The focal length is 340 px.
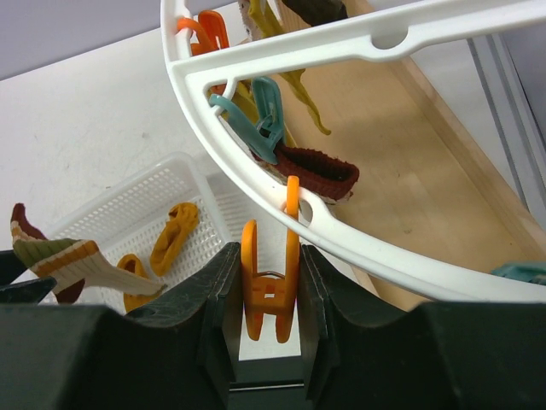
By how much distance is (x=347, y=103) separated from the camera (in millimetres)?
585

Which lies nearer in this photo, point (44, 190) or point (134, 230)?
point (134, 230)

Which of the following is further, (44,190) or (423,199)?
(44,190)

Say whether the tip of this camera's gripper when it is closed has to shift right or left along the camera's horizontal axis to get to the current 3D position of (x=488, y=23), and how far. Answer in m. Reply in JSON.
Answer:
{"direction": "right", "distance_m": 0.068}

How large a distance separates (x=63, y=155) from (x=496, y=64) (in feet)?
2.835

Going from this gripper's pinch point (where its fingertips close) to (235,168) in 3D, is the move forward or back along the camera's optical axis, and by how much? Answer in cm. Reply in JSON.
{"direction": "back", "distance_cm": 3.2}

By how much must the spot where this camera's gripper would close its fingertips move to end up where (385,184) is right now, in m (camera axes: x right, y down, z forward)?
(0.185, -0.050, 0.387)

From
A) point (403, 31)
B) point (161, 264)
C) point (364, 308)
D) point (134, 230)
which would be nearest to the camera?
point (364, 308)

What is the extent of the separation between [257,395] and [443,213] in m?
0.402

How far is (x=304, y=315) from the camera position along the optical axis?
0.100 m

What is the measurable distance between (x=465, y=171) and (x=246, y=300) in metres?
0.497

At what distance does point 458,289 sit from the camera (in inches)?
3.45

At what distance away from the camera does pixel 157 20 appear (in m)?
0.739

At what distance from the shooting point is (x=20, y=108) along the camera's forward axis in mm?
806

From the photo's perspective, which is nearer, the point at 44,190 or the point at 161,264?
the point at 161,264

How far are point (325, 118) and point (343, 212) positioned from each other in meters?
0.171

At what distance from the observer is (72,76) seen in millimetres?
787

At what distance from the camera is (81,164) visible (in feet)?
2.352

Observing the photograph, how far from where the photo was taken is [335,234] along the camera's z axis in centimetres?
10.3

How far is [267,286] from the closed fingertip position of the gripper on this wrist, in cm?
2.8

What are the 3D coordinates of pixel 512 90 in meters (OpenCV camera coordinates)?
(0.393, -0.186, 0.542)

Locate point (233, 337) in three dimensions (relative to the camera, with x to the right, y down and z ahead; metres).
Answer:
(-0.012, 0.043, 0.108)

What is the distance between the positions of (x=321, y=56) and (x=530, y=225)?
17.89 inches

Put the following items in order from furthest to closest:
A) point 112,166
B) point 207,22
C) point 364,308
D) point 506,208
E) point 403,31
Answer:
1. point 112,166
2. point 506,208
3. point 207,22
4. point 403,31
5. point 364,308

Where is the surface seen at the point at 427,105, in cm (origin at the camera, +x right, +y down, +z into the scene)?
(24.4, -15.3, 52.0)

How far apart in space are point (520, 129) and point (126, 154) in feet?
2.339

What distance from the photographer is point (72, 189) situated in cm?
70.6
